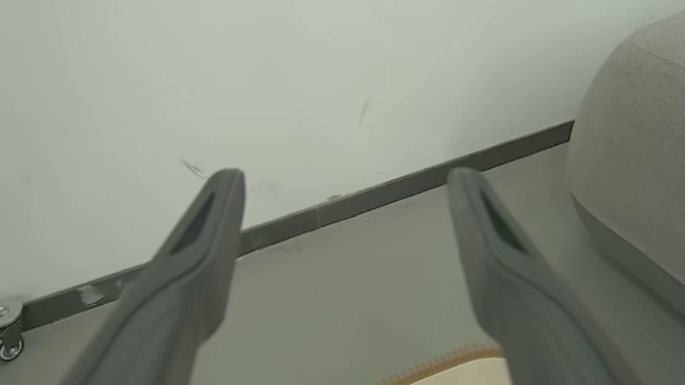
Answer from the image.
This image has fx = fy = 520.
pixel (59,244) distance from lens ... 737 millimeters
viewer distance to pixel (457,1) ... 741 millimeters
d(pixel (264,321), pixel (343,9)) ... 449 millimeters
